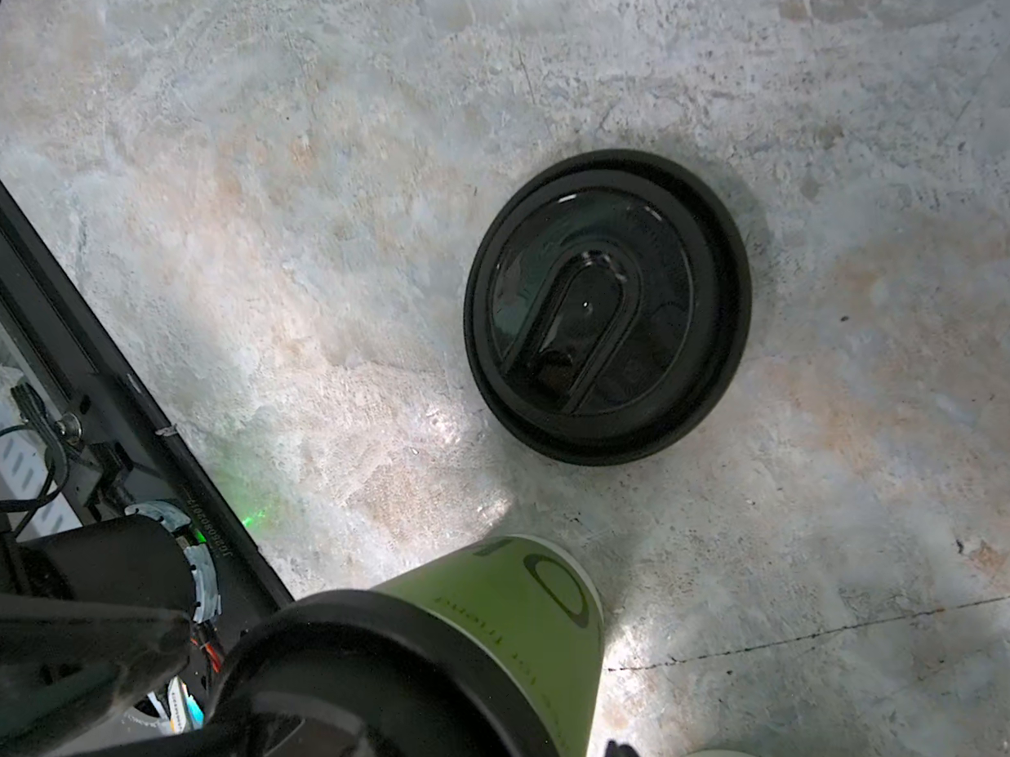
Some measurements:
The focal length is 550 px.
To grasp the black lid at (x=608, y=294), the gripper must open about 8.2 centimetres.
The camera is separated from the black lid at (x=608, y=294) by 15.9 centimetres.
